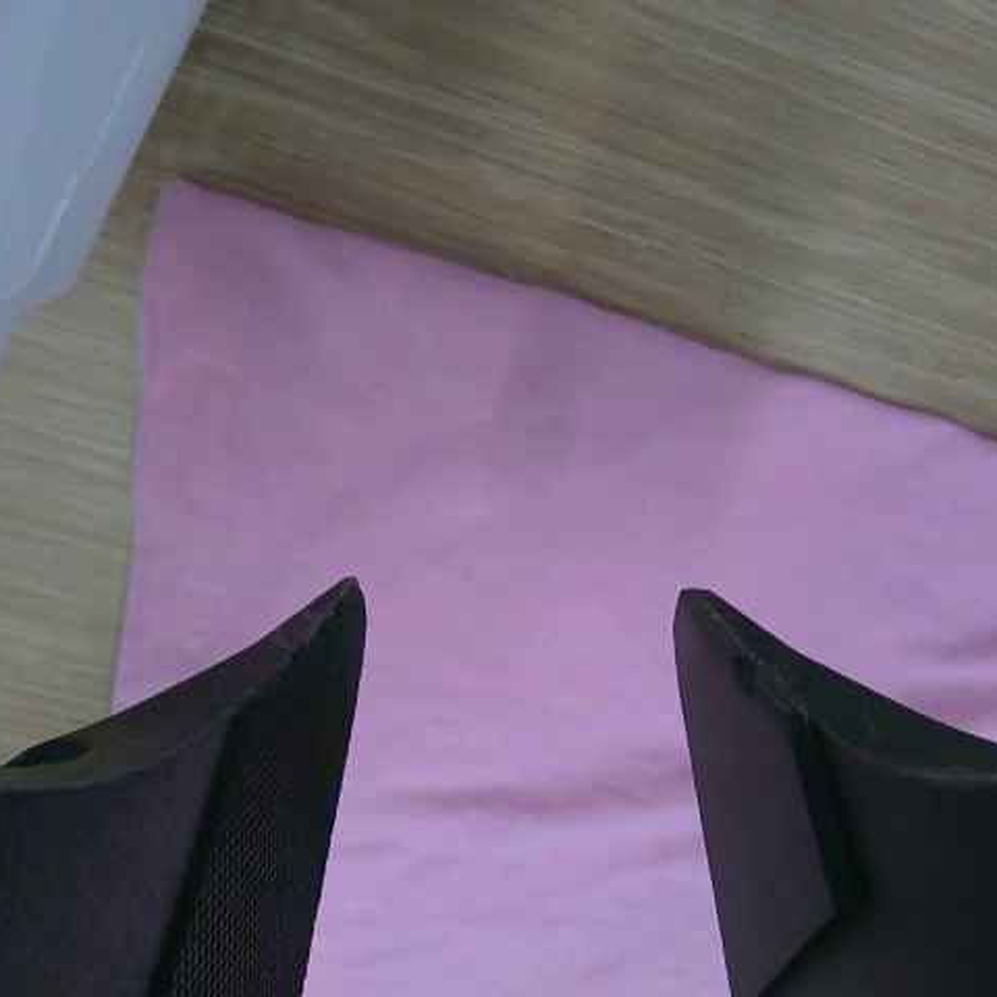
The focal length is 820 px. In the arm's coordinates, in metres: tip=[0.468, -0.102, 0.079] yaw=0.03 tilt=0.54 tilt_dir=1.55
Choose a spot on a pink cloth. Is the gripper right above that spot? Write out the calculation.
Pink cloth: at (526, 466)
Spot straight below the gripper: (519, 496)
Error right in the image ≈ 0.001 m
Error up in the image ≈ 0.008 m
Image right, in the arm's axes = (cos(yaw), sin(yaw)) = (cos(0.03), sin(0.03)) = (1.000, 0.030)
Image up, in the arm's axes = (-sin(yaw), cos(yaw)) = (-0.030, 1.000)
Move = error right * image right + error up * image up = 0.001 * (1.000, 0.030) + 0.008 * (-0.030, 1.000) = (0.001, 0.008) m
Goal = tip + move = (0.468, -0.102) + (0.001, 0.008) = (0.469, -0.094) m
Distance to move = sqrt(0.001^2 + 0.008^2) = 0.008 m
Lined up (within 0.02 m)? 0.008 < 0.02, so yes
